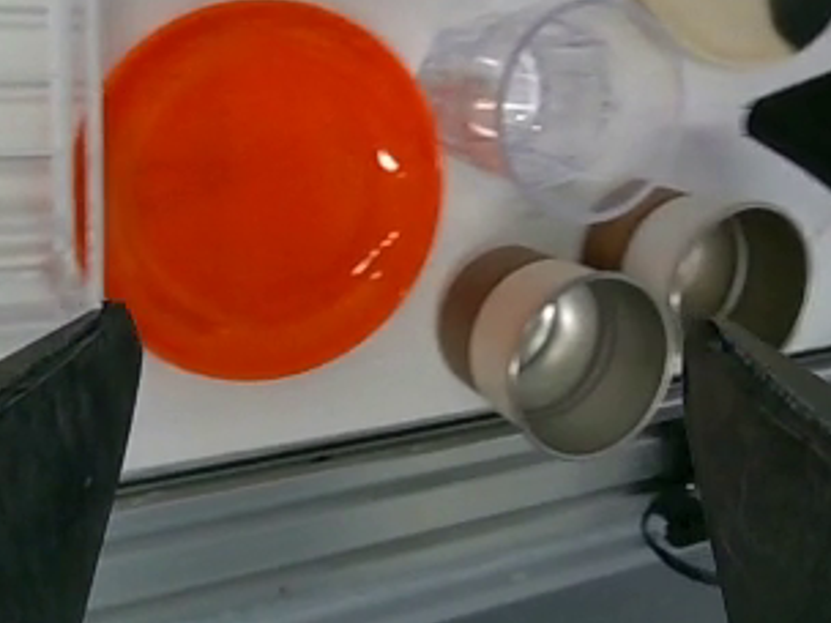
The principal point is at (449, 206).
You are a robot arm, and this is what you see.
How many cm is the cream brown-banded cup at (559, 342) from the camera along each axis? The axes are x right, y forward, z up; give signed x, y, z.

[4.9, 48.6, -6.2]

